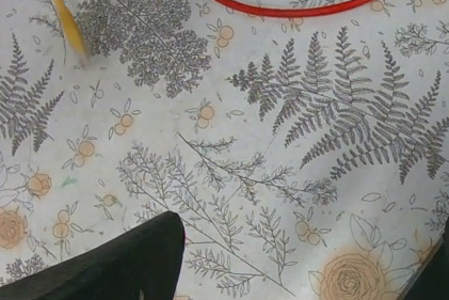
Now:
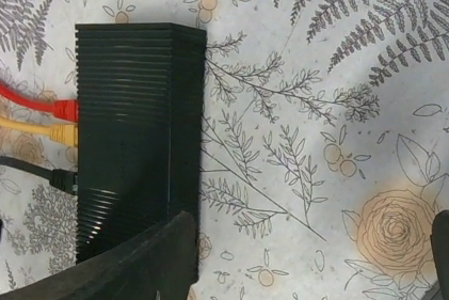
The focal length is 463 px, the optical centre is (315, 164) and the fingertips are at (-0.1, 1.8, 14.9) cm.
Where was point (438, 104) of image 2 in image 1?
[379, 193]
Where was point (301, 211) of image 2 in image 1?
[275, 273]
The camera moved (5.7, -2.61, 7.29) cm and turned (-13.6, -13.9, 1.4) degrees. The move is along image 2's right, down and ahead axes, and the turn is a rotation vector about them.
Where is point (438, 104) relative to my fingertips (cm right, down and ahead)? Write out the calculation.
Match in image 1: (379, 193)
Lens distortion: small
Corrected for the turn = (379, 193) rotated by (13.6, 13.9, -1.4) degrees = (502, 77)
Disparity in x = 502 - 438 = 64 px
Pixels from centre = 502 - 315 = 187 px
Depth = (focal length · move right - pixels from centre · move ahead) / disparity = (463 · 5.7 - 187 · 7.29) / 64 = (2639.1 - 1363.23) / 64 = 1275.87 / 64 = 19.9 cm
Right of the camera = (x - centre x) · depth / focal length = (438 - 315) · 19.9 / 463 = 5.3 cm
Down from the camera = (y - centre y) · depth / focal length = (104 - 164) · 19.9 / 463 = -2.6 cm
Offset = (right, down, depth) - fingertips = (5.3, -2.6, 19.9) - (-0.1, 1.8, 14.9) = (5.4, -4.4, 5.0) cm
Between the fingers? no
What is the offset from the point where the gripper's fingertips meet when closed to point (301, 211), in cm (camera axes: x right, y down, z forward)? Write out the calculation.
Match in image 1: (275, 273)
Lens distortion: small
Corrected for the turn = (275, 273) rotated by (13.6, 13.9, -1.4) degrees = (389, 161)
Disparity in x = 389 - 301 = 88 px
Pixels from centre = 389 - 315 = 74 px
Depth = (focal length · move right - pixels from centre · move ahead) / disparity = (463 · 5.7 - 74 · 7.29) / 88 = (2639.1 - 539.46) / 88 = 2099.64 / 88 = 23.9 cm
Right of the camera = (x - centre x) · depth / focal length = (301 - 315) · 23.9 / 463 = -0.7 cm
Down from the camera = (y - centre y) · depth / focal length = (211 - 164) · 23.9 / 463 = 2.4 cm
Offset = (right, down, depth) - fingertips = (-0.7, 2.4, 23.9) - (-0.1, 1.8, 14.9) = (-0.6, 0.6, 9.0) cm
Between the fingers? no
